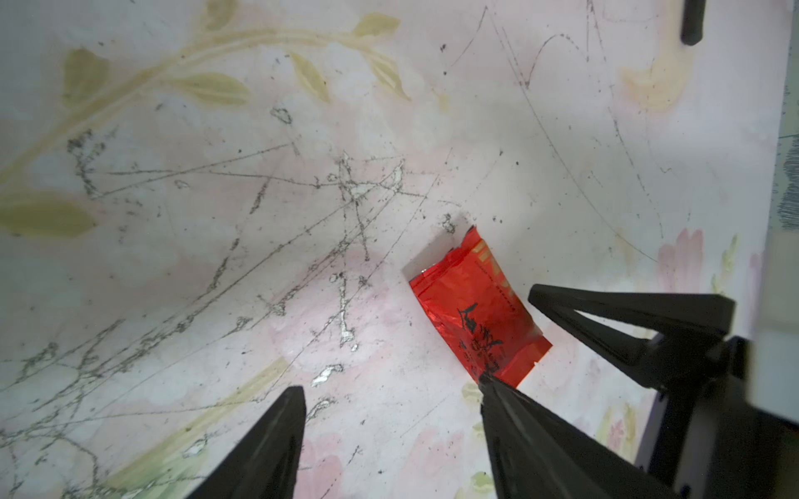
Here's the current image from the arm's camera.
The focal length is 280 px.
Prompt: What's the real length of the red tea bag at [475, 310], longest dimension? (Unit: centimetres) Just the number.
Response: 8.5

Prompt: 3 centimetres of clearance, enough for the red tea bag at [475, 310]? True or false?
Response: false

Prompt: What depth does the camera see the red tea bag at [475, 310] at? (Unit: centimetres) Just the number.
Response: 16.4

